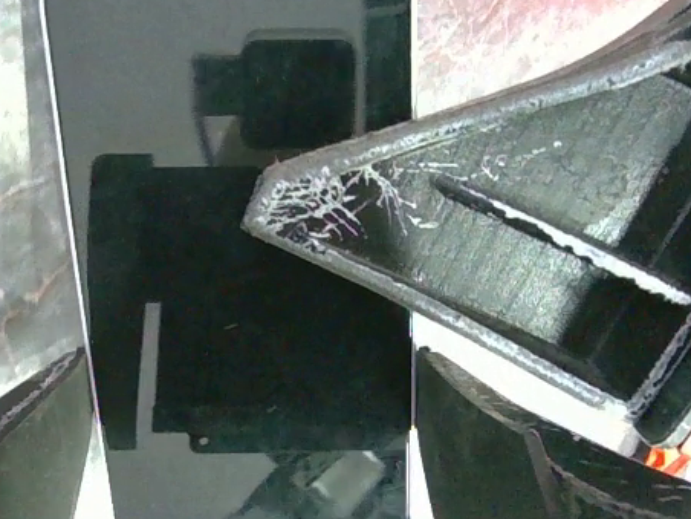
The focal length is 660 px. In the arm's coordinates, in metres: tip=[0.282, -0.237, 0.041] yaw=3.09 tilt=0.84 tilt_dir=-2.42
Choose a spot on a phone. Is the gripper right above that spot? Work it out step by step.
Phone: at (231, 42)
Where the gripper would land: (255, 367)
Error right in the picture ≈ 0.004 m
Error up in the picture ≈ 0.069 m
Picture right, in the arm's axes = (cos(yaw), sin(yaw)) = (cos(3.09), sin(3.09)) = (-0.999, 0.052)
Picture up, in the arm's axes = (-sin(yaw), cos(yaw)) = (-0.052, -0.999)
Move = error right × picture right + error up × picture up = 0.004 × (-0.999, 0.052) + 0.069 × (-0.052, -0.999) = (-0.008, -0.069) m
New position = tip + move = (0.282, -0.237) + (-0.008, -0.069) = (0.274, -0.306) m
Length of the move = √((-0.008)² + (-0.069)²) = 0.069 m
Lined up (within 0.02 m)? 0.069 ≥ 0.02, so no
